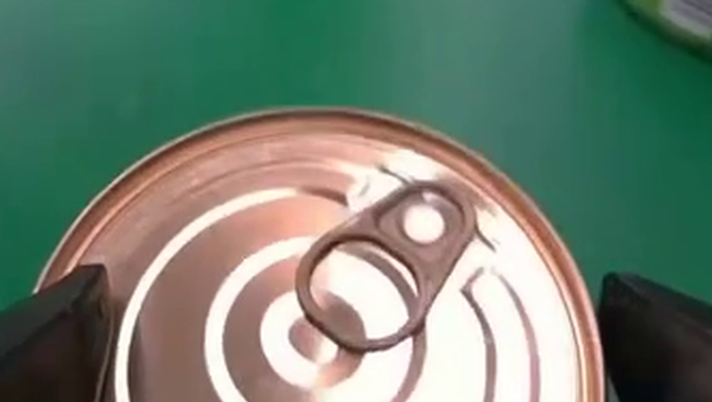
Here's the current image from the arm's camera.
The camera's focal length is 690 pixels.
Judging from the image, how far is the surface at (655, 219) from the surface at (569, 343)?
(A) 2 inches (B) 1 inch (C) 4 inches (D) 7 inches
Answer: (A)
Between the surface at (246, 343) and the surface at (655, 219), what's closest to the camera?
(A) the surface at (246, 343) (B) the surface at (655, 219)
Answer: (A)
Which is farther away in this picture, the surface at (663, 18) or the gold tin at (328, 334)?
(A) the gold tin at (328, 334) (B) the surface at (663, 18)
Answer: (B)
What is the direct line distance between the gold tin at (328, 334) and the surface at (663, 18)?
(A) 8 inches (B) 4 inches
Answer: (B)
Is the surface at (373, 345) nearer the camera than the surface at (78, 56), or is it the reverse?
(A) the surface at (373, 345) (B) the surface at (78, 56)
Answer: (A)
